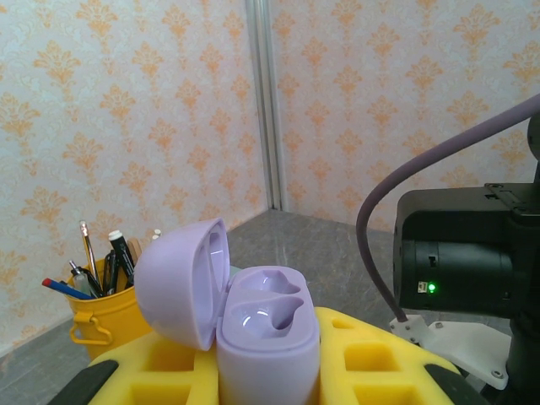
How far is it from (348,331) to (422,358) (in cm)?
1.6

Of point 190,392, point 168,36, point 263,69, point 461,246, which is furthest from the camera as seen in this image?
point 263,69

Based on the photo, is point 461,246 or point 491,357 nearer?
point 461,246

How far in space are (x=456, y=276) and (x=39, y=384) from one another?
1.441ft

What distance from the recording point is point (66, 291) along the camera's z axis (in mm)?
302

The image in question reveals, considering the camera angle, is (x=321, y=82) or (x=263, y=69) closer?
(x=321, y=82)

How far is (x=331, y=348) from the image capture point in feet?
0.22

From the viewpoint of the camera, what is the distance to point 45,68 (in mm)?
446

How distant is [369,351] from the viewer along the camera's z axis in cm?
7.0

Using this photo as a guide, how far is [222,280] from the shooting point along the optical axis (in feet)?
0.27

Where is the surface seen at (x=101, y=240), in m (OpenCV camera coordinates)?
(-0.267, 0.061, 0.537)

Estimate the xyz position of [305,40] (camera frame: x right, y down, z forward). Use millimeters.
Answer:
(82, -335, 677)

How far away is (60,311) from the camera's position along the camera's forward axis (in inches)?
19.69

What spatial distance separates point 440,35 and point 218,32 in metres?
0.40

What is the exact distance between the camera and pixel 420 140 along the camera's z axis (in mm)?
602

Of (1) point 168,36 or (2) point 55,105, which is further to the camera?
(1) point 168,36

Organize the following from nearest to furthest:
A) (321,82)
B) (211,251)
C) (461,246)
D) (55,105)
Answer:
1. (211,251)
2. (461,246)
3. (55,105)
4. (321,82)

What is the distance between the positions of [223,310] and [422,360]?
0.04 metres

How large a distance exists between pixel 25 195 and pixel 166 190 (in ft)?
0.73

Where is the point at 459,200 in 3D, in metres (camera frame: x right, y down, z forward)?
(0.106, -0.002, 0.180)

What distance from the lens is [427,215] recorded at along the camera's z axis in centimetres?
17.4

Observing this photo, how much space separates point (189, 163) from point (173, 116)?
9.5cm

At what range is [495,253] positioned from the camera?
168 millimetres
